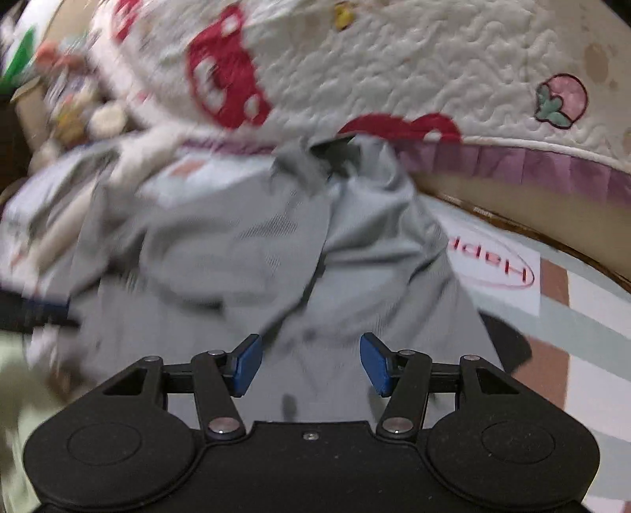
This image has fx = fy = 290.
1. Depth-wise, which is further back, the spot at pixel (299, 316) or the spot at pixel (270, 89)?
1: the spot at pixel (270, 89) 2: the spot at pixel (299, 316)
1
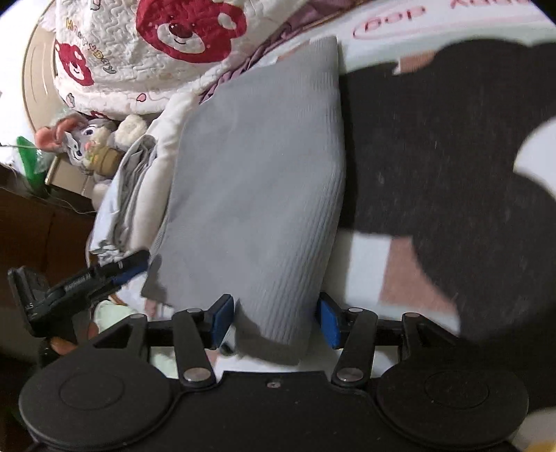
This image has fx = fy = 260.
2. Depth-wise, which is further back, the spot at pixel (96, 118) or the spot at pixel (358, 53)?
1: the spot at pixel (96, 118) 2: the spot at pixel (358, 53)
1
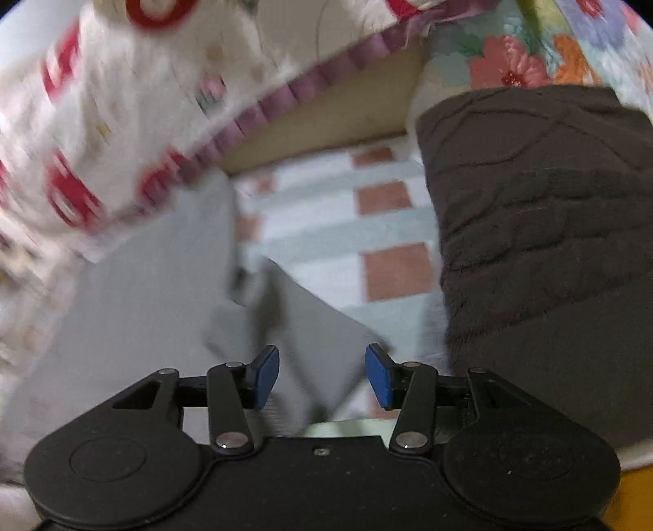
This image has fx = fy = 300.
3. Depth-wise, which is further back, the spot at pixel (110, 74) or the spot at pixel (310, 348)?
1: the spot at pixel (110, 74) 2: the spot at pixel (310, 348)
1
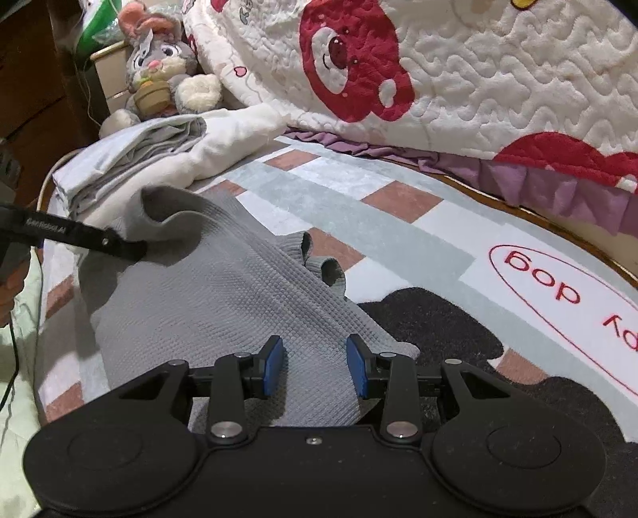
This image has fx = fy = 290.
4. Depth-wise, which is further back, the spot at pixel (127, 258) or the spot at pixel (442, 212)?
1: the spot at pixel (127, 258) 2: the spot at pixel (442, 212)
2
